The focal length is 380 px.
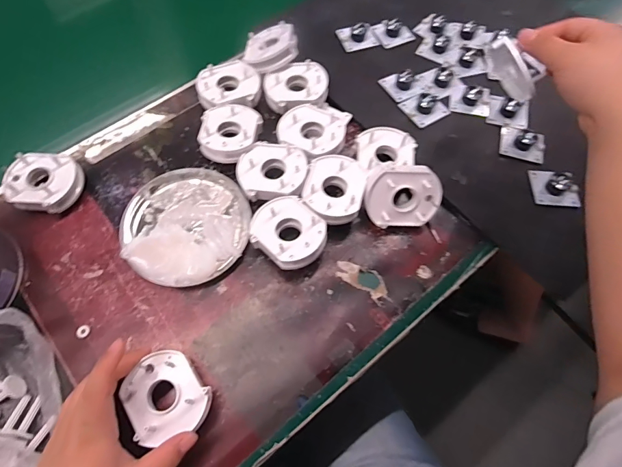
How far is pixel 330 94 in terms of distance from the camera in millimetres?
463

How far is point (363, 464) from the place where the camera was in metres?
0.472

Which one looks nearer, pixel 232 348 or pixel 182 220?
pixel 232 348

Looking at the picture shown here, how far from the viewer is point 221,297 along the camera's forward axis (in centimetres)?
36.7

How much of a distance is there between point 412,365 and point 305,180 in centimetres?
90.7

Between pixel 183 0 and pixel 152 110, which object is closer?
pixel 152 110

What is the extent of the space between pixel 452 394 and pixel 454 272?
0.836 m

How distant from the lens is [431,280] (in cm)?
38.2

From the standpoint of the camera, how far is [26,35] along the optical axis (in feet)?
2.250

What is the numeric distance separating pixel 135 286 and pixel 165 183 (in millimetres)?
116

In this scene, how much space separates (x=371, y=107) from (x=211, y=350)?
32.4cm

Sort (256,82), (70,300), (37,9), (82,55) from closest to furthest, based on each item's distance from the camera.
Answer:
1. (70,300)
2. (256,82)
3. (37,9)
4. (82,55)

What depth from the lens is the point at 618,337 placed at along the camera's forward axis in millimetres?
280

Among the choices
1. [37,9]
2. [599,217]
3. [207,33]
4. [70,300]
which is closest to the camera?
[599,217]

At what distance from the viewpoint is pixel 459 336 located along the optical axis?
3.620 feet

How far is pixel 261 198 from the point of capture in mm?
386

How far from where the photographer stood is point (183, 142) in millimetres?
440

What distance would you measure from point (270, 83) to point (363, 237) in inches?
8.13

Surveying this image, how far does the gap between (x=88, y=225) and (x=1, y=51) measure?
1.766 ft

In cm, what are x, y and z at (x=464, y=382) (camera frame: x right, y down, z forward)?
(41.5, 40.5, 107.0)

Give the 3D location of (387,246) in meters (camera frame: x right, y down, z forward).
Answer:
(0.077, 0.014, 0.396)

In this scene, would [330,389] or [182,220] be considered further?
[182,220]

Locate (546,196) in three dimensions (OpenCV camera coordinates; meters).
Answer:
(0.248, -0.039, 0.420)
